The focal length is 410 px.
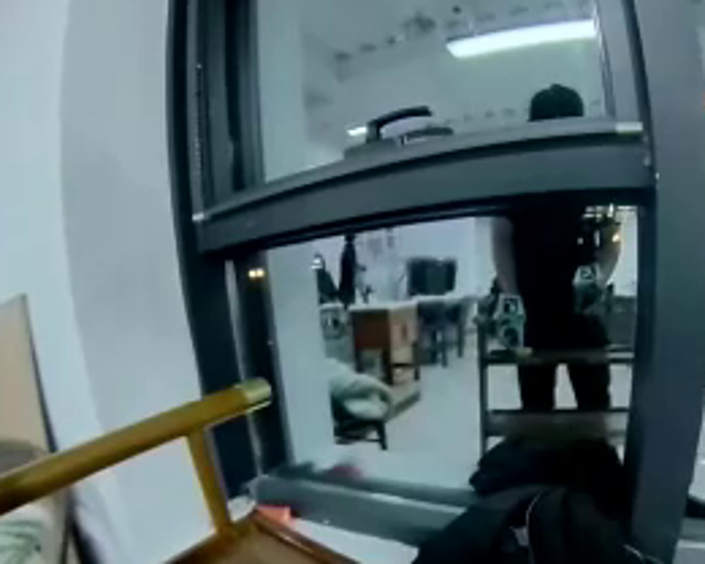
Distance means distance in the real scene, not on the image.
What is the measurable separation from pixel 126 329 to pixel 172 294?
130mm

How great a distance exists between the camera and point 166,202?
0.897m

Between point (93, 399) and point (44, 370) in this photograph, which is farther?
point (44, 370)

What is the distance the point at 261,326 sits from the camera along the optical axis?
1079 millimetres

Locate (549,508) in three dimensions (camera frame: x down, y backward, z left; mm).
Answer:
(311, -482, -284)

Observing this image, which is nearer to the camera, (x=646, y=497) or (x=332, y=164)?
(x=646, y=497)

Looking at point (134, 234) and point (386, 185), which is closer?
point (386, 185)

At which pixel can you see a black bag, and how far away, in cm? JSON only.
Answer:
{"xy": [554, 557], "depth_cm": 42.6}

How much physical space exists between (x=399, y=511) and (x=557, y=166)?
682mm

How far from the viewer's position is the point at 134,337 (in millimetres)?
794

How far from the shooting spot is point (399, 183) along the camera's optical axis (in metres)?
0.675

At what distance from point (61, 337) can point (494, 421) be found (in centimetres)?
124.4

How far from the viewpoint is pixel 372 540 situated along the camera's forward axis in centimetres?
70.6

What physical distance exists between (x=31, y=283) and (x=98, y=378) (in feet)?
1.075

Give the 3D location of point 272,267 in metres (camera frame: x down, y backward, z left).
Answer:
(-0.044, -1.137, 0.215)

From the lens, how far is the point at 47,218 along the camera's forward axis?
0.753 metres

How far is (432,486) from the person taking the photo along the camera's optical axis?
2.814 feet

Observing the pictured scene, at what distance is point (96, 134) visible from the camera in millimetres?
780
